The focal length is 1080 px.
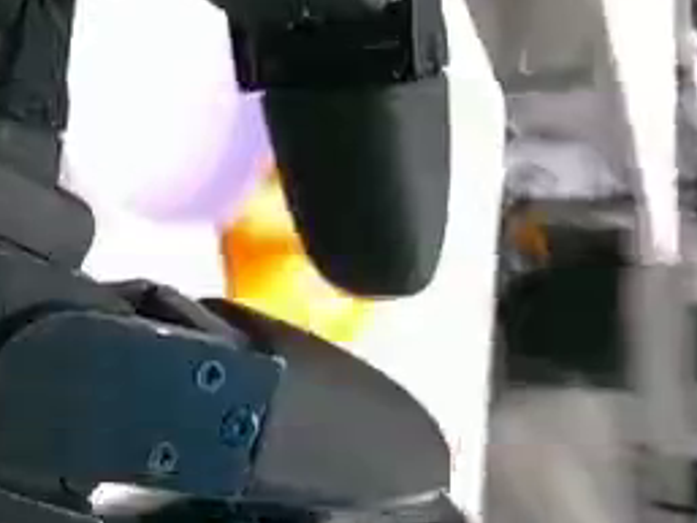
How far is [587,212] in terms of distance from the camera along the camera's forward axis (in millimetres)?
2683

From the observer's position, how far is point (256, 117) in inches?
17.06

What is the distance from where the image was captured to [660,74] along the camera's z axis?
1.614 meters

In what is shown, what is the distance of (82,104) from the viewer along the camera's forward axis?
34.9cm

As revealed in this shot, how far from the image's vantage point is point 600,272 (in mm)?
2790

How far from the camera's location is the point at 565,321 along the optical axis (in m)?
2.809

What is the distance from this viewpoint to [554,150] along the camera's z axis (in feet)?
8.653

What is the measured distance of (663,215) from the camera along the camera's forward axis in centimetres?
155.2

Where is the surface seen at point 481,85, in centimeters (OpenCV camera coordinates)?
(10.4, -14.1, 84.8)

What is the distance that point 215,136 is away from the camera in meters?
0.418
